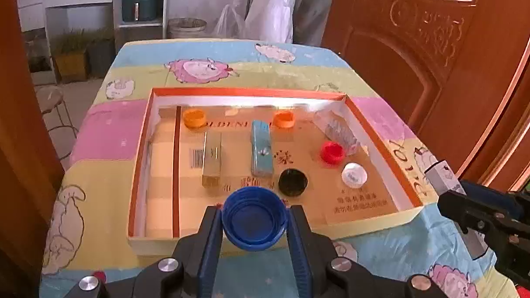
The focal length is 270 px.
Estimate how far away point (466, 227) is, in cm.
13.1
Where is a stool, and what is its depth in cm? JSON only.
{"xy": [52, 97], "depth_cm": 95.1}
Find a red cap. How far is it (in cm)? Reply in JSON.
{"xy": [331, 152], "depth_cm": 33.9}
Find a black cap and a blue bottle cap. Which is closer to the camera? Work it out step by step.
Black cap: at (293, 181), depth: about 28.0 cm
Blue bottle cap: at (254, 224), depth: about 12.1 cm
Comparison: 12.1 < 28.0
Closer: blue bottle cap
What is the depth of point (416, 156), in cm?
37.8
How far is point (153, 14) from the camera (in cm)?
148.7
